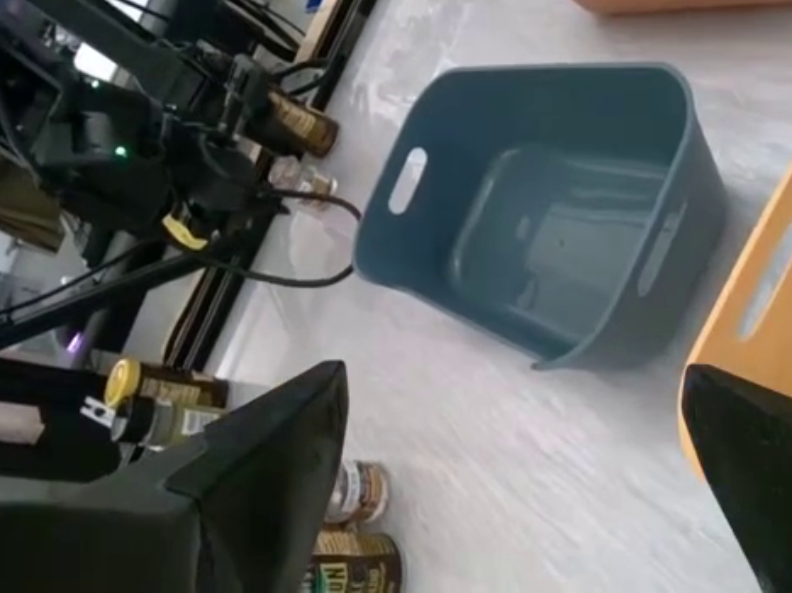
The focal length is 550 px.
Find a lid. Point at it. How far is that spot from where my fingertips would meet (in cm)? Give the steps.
Where the fingertips would meet: pixel (519, 383), depth ≈ 10.9 cm
Lid: pixel (122, 383), depth ≈ 55.6 cm
Forward = object depth − fingertip depth = 55.6 − 10.9 = 44.7 cm
Right of the fingertips ≈ -36.1 cm
Down from the fingertips ≈ 7.8 cm
Total distance = √(forward² + right² + down²) = √(44.7² + (-36.1)² + 7.8²) = 58.0 cm
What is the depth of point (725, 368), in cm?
19.6
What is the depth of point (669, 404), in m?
0.271
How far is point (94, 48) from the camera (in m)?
0.531
